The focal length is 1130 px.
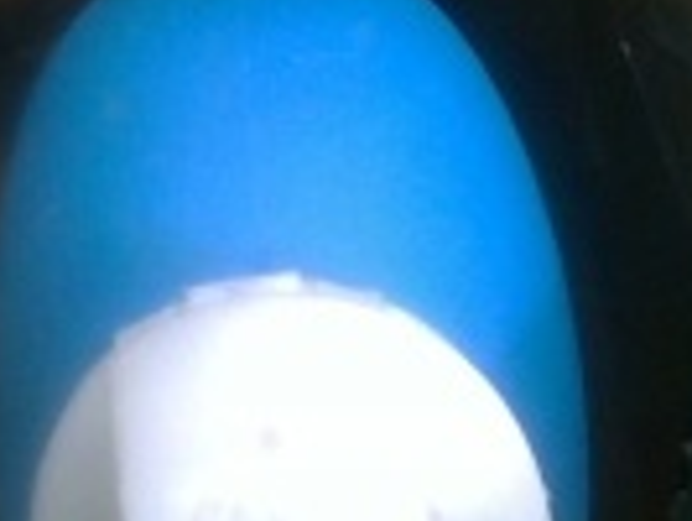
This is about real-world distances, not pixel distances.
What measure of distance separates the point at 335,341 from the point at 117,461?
0.015 metres

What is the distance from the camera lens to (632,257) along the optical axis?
5.63 inches

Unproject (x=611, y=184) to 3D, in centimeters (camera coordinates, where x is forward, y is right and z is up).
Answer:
(14.4, 3.1, 0.9)

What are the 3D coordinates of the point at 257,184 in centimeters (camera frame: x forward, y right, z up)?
(8.5, -0.7, 0.6)

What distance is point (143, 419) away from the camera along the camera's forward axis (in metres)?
0.068

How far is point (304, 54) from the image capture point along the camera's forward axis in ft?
0.318

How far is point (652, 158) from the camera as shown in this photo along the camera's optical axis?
0.130 metres

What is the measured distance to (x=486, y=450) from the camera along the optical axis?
0.071m

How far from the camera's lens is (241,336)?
7.1 cm

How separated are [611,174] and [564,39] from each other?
0.061ft

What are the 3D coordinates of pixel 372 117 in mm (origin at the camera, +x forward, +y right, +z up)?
(94, 2, 12)

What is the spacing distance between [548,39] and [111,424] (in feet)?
0.331

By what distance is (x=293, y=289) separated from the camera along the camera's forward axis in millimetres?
75

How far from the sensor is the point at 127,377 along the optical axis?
0.231ft

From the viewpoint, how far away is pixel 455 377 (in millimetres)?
71
